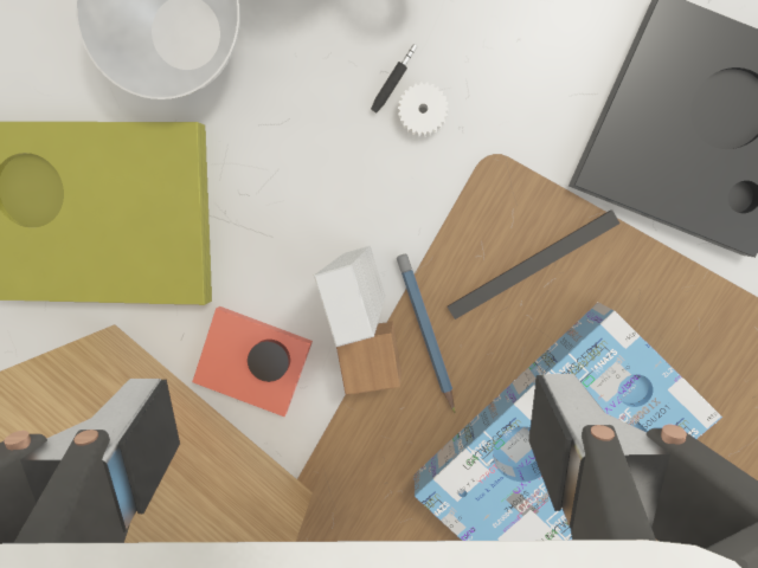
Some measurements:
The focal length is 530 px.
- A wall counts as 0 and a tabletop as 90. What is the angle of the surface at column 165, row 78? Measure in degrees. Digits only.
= 38
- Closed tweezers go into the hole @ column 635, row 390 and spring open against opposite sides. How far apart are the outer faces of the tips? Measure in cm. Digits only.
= 2.1
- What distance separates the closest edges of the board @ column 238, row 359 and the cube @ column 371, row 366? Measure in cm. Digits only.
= 2.2
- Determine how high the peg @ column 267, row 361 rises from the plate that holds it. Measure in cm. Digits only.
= 0.6
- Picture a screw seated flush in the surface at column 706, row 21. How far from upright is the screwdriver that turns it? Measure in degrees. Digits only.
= 0
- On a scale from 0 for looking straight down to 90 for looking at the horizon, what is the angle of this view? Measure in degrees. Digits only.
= 10
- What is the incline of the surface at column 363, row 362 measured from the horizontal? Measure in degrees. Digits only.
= 0
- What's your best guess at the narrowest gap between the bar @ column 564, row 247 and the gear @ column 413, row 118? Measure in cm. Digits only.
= 10.0
